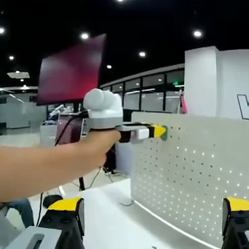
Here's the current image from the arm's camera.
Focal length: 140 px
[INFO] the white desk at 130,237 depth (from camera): 340 mm
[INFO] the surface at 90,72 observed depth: 662 mm
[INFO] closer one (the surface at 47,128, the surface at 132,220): the surface at 132,220
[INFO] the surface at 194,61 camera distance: 2433 mm
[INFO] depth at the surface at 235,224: 45 mm
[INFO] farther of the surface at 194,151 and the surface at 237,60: the surface at 237,60
